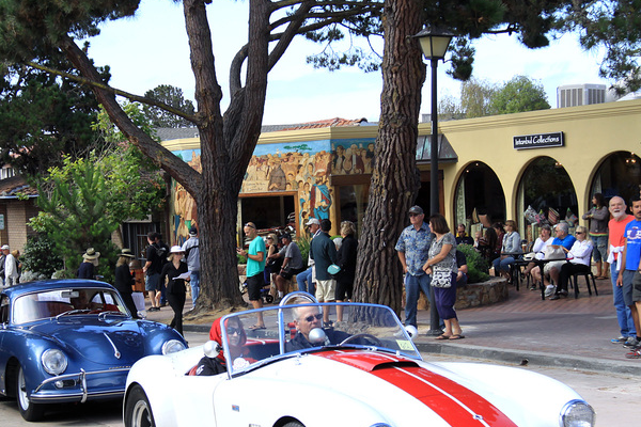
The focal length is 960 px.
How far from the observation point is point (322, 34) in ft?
69.4

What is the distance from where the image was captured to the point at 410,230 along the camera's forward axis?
45.5 ft

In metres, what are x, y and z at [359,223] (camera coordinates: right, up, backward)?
(1.08, -0.29, -27.19)

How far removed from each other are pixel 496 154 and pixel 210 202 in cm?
930

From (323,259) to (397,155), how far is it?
2.16m

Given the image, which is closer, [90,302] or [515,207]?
[90,302]

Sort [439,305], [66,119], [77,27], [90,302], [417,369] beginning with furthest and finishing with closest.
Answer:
[66,119]
[77,27]
[439,305]
[90,302]
[417,369]

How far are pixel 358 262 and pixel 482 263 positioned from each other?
17.4 feet

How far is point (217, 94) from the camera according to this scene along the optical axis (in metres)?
19.3

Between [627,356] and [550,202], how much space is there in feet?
49.4

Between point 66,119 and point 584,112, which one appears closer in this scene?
point 584,112

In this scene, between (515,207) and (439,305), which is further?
(515,207)

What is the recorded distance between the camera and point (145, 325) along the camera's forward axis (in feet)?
32.5

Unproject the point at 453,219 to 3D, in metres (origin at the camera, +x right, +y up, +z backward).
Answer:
(3.74, -0.17, -27.66)

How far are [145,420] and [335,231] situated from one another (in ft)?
65.6

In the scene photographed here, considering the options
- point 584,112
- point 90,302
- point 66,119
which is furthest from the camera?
point 66,119

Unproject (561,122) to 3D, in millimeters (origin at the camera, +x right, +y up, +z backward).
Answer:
(5856, 2224, -24188)

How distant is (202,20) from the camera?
763 inches

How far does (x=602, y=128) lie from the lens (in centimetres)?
2337

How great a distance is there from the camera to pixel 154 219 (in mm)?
30824

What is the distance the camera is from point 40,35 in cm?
1581

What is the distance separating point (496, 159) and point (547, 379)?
20.2m

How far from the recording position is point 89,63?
18446 millimetres
